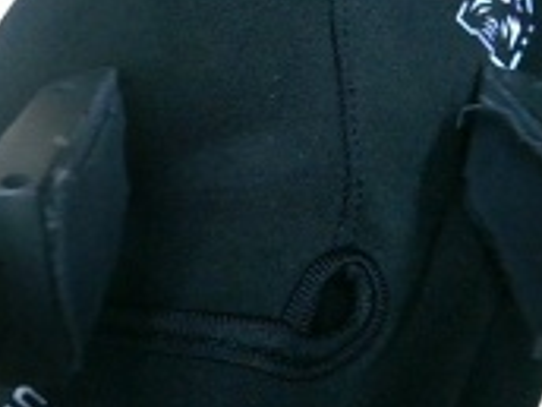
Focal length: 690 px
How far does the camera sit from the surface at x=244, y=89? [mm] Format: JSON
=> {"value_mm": 91}
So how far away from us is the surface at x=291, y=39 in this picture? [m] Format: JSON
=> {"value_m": 0.090}
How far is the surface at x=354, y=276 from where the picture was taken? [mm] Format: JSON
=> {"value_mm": 92}
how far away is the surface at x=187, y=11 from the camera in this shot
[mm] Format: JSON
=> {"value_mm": 91}
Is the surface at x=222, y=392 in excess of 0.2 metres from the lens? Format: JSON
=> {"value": false}
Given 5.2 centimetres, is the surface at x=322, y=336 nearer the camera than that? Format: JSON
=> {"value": false}
